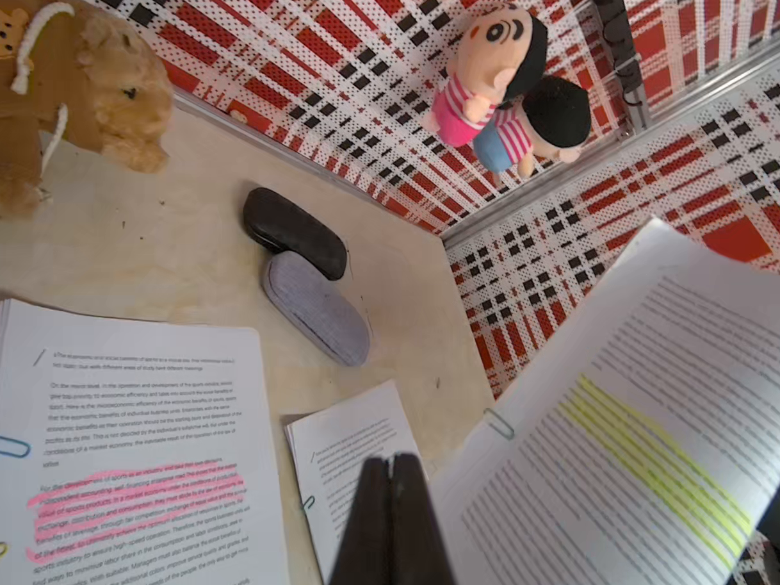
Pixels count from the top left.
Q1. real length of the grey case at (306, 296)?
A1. 16.0 cm.

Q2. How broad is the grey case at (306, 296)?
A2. 5.9 cm.

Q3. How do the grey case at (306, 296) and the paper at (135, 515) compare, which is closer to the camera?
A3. The paper.

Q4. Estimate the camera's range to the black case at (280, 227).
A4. 49.6 cm.

